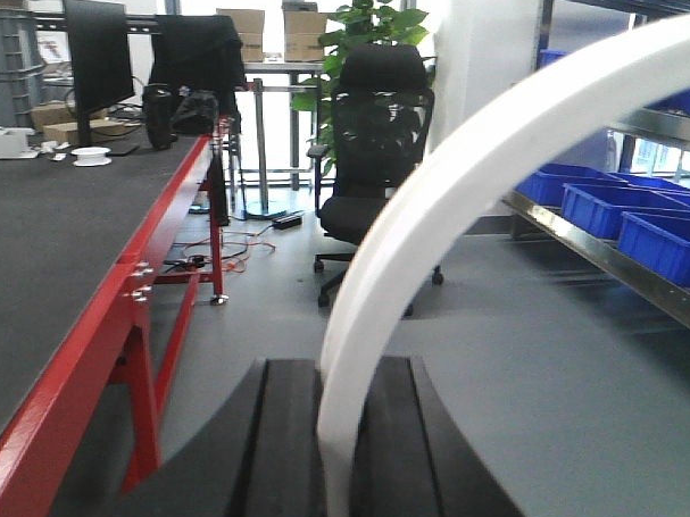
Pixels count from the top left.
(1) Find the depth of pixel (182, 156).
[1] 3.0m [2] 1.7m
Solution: [2] 1.7m
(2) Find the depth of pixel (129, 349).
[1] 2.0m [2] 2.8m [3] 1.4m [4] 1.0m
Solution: [4] 1.0m
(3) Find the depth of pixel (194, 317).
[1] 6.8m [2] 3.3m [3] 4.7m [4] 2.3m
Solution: [4] 2.3m
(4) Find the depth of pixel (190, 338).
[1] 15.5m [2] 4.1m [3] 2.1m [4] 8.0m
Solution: [3] 2.1m
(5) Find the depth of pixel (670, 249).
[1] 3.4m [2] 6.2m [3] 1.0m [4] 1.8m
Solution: [4] 1.8m
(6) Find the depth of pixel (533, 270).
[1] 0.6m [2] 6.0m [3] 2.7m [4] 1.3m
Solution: [3] 2.7m
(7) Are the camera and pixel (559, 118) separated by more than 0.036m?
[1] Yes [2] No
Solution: [1] Yes
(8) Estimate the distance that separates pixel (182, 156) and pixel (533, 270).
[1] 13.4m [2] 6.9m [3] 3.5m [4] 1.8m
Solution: [4] 1.8m
